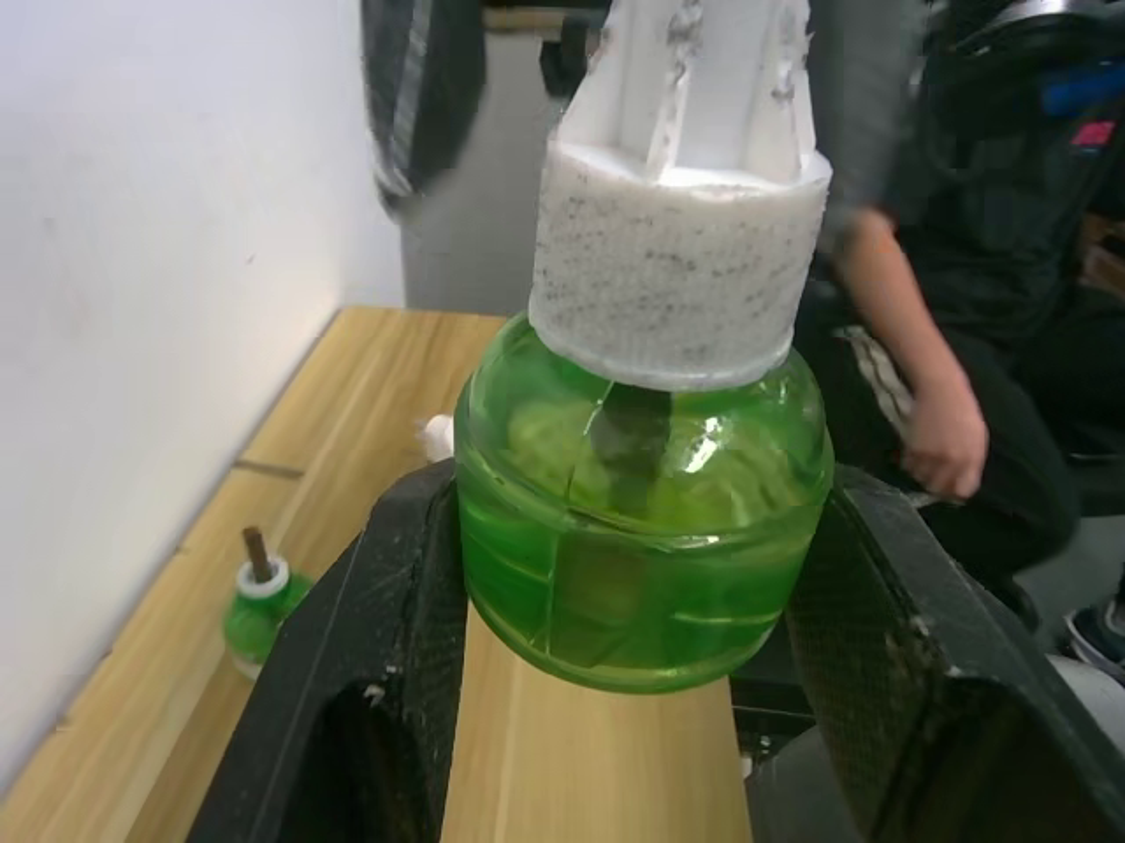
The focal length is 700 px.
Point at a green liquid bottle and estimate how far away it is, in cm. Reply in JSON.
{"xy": [638, 522], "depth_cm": 6.5}
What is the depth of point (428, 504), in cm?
7.6
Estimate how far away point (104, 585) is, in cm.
32.7
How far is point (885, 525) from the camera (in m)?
0.072
